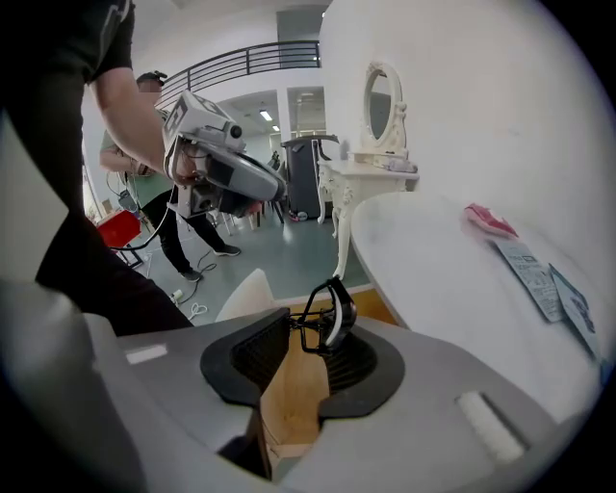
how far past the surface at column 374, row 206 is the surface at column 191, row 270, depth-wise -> It's 36.9 inches farther away.
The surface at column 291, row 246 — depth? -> Somewhere near 58.7 inches.
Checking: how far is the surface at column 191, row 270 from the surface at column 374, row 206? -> It's about 64.3 inches.
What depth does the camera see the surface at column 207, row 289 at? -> The camera is 41.6 inches from the surface at column 207, row 289.
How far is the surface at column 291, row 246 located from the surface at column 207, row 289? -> Estimated: 34.7 inches.
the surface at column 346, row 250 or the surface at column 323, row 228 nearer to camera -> The surface at column 346, row 250 sits closer.
